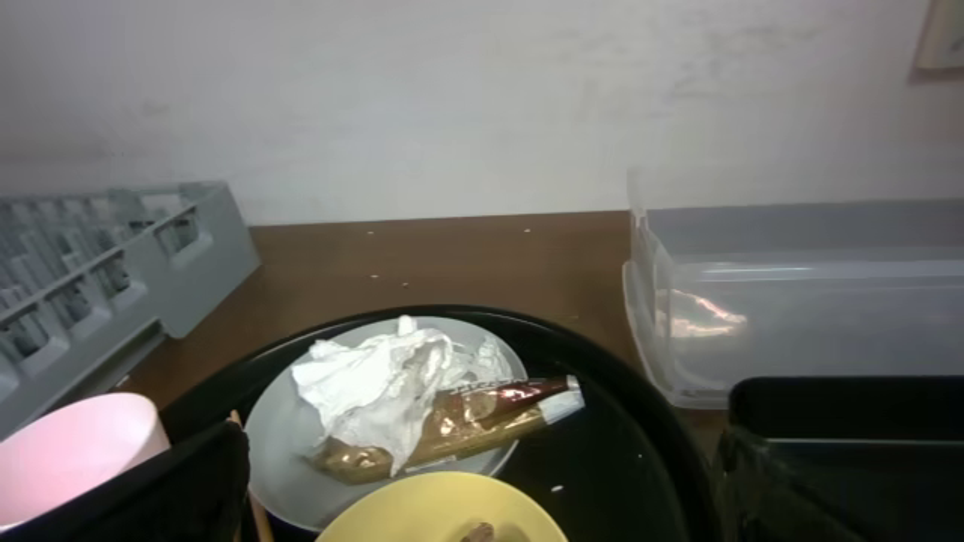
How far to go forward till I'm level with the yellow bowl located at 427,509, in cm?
about 8.8 cm
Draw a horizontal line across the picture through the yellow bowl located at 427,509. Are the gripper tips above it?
yep
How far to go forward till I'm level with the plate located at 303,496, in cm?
about 13.1 cm
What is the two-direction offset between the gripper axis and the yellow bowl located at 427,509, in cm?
2.4 cm to the left, then 12.5 cm down
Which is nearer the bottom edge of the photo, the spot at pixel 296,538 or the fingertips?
the spot at pixel 296,538
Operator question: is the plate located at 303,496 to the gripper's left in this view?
yep
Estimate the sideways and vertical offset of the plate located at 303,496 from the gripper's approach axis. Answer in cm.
10.2 cm to the left, then 16.7 cm down
